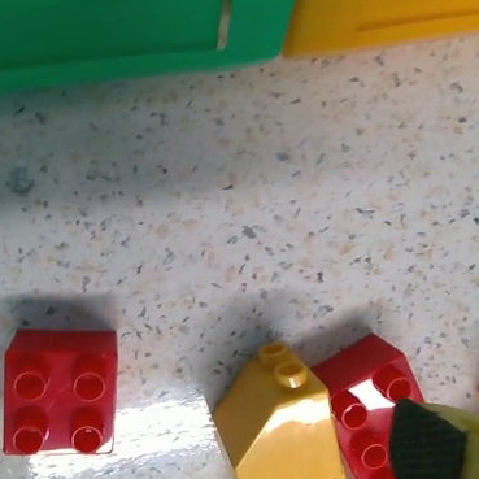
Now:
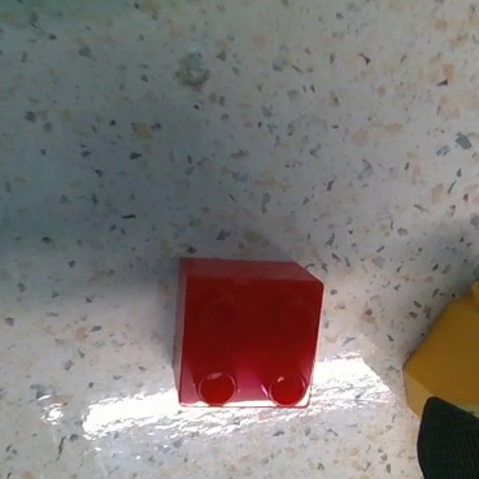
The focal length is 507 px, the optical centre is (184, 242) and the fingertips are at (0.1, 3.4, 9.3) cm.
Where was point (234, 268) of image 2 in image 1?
[47, 339]
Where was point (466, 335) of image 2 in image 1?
[249, 390]
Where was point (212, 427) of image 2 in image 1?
[50, 468]
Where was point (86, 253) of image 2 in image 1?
out of view
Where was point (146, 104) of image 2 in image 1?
out of view
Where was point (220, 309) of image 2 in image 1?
[34, 373]
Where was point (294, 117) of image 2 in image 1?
[106, 216]
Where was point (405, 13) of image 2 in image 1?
[194, 134]
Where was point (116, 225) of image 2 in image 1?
out of view
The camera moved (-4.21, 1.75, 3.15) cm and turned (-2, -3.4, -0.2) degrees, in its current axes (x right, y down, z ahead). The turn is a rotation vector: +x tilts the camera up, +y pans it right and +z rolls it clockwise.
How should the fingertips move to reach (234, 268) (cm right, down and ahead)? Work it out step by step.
Match in image 1: (47, 339)
Lens distortion: small
With the camera's turn undone = (47, 339) rotated by (2, 3.4, 0.2) degrees = (79, 319)
Parallax in x = 79 - 234 = -155 px
Pixels from centre = 79 - 184 = -105 px
Depth = (focal length * move right - pixels from centre * move ahead) / parallax = (507 * (-4.21) - (-105) * 3.15) / (-155) = (-2134.47 - (-330.75)) / (-155) = -1803.72 / (-155) = 11.6 cm
Right of the camera = (x - centre x) * depth / focal length = (234 - 184) * 11.6 / 507 = 1.1 cm
Down from the camera = (y - centre y) * depth / focal length = (268 - 242) * 11.6 / 507 = 0.6 cm
From the fingertips = (right, down, depth) - fingertips = (1.1, 0.6, 11.6) - (0.1, 3.4, 9.3) = (1.0, -2.8, 2.3) cm
Would the fingertips close on that exact spot? no
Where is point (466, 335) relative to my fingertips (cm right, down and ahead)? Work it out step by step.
Match in image 1: (249, 390)
Lens distortion: small
With the camera's turn undone = (249, 390) rotated by (2, 3.4, 0.2) degrees = (279, 373)
Parallax in x = 279 - 466 = -187 px
Pixels from centre = 279 - 184 = 95 px
Depth = (focal length * move right - pixels from centre * move ahead) / parallax = (507 * (-4.21) - 95 * 3.15) / (-187) = (-2134.47 - 299.25) / (-187) = -2433.72 / (-187) = 13.0 cm
Right of the camera = (x - centre x) * depth / focal length = (466 - 184) * 13.0 / 507 = 7.2 cm
Down from the camera = (y - centre y) * depth / focal length = (335 - 242) * 13.0 / 507 = 2.4 cm
From the fingertips = (right, down, depth) - fingertips = (7.2, 2.4, 13.0) - (0.1, 3.4, 9.3) = (7.1, -1.0, 3.7) cm
Would the fingertips close on that exact spot? no
